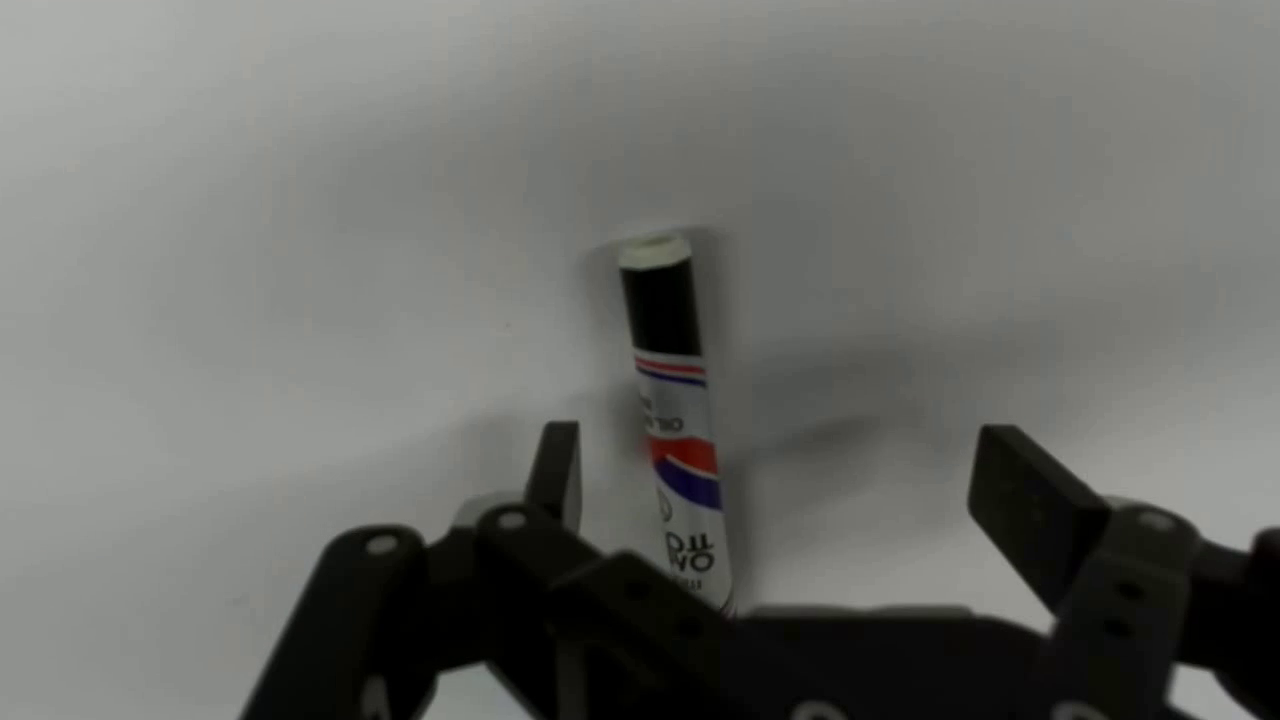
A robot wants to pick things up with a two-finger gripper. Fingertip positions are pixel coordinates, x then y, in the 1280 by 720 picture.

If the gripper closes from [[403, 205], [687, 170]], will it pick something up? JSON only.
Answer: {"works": false, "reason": "misses"}

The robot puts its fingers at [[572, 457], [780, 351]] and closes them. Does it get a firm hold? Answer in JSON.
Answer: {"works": true}

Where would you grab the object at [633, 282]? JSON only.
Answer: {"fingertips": [[601, 440], [756, 416]]}

